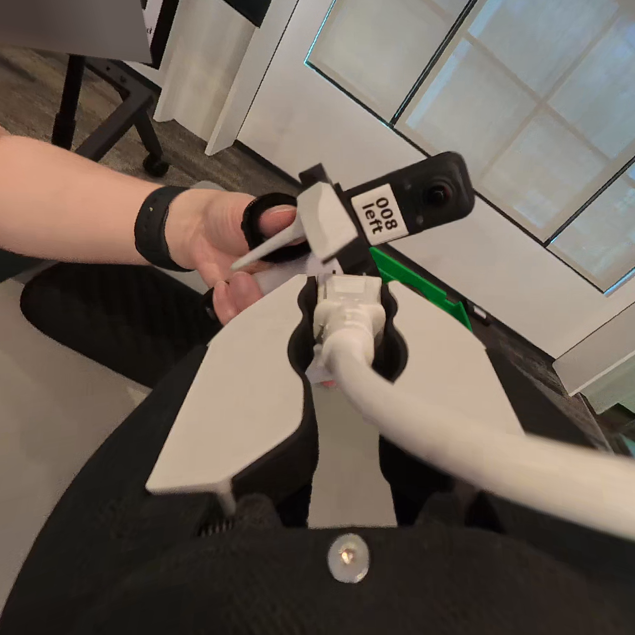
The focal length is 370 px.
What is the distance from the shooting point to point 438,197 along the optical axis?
0.234 m

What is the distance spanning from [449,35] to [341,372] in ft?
9.477

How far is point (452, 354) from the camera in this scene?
0.089 metres

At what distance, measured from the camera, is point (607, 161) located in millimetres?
2359

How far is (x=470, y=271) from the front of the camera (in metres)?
2.937

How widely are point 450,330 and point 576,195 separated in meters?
3.228

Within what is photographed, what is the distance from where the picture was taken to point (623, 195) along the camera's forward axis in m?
2.452

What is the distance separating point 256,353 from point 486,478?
59 millimetres

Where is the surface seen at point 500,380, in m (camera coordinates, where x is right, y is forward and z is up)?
(0.043, 0.081, -0.014)

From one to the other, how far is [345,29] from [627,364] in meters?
3.360

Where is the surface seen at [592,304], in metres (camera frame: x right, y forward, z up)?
(2.368, 2.882, 0.114)

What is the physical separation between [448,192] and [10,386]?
1.128 ft

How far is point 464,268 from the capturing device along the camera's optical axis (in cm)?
293.3

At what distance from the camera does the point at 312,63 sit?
2413mm

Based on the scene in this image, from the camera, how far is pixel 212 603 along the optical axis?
0.049 metres

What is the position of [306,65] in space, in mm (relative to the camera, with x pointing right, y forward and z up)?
(-47, 2376, 1672)

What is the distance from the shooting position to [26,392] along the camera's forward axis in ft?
0.988
